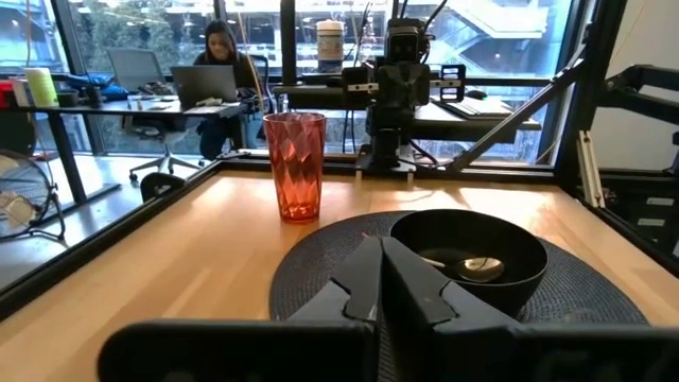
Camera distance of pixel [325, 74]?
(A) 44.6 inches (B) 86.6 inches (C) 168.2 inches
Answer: A
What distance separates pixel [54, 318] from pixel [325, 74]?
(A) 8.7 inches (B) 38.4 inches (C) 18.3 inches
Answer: B
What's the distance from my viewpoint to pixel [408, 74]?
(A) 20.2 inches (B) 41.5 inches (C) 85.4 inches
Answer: A
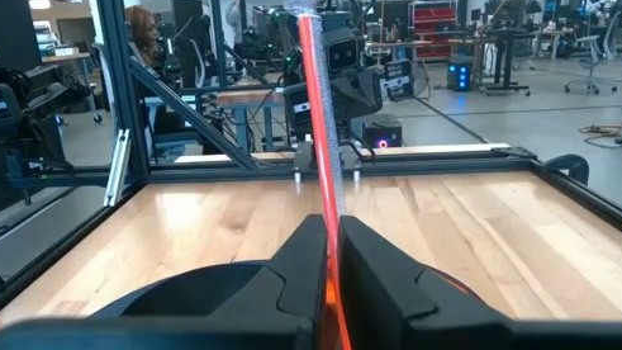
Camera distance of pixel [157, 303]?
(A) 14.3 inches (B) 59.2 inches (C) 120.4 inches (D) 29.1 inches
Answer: A
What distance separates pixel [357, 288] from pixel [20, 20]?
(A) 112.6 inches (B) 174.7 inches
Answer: A
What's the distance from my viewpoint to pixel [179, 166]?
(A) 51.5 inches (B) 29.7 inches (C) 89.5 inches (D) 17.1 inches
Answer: B
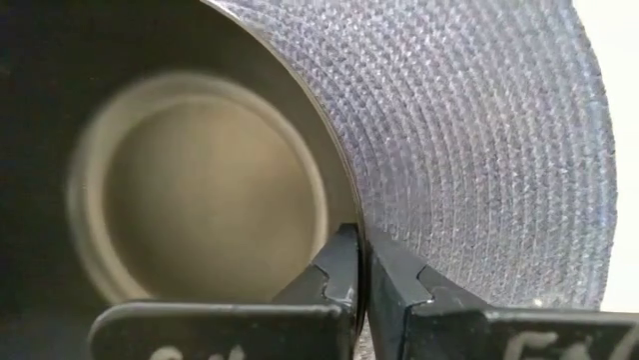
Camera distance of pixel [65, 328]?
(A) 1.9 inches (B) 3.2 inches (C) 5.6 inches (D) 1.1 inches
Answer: C
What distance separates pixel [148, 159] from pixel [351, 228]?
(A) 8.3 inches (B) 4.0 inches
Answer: B
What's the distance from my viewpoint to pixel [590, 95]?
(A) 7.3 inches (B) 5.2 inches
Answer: B
